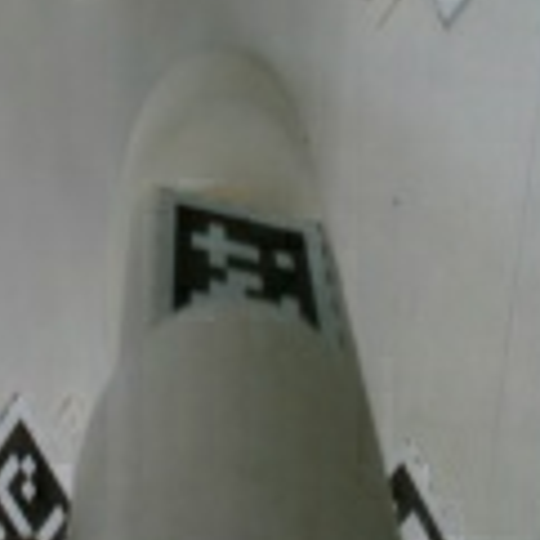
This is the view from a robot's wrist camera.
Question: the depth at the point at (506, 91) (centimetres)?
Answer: Approx. 15.3 centimetres

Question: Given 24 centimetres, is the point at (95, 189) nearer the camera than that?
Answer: Yep

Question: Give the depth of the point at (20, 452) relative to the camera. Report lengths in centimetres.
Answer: Approx. 16.1 centimetres

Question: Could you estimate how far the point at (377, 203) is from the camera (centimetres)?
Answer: Approx. 15.6 centimetres

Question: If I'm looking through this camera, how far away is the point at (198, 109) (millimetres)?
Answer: Approx. 141 millimetres

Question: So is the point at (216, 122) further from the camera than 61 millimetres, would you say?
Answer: Yep

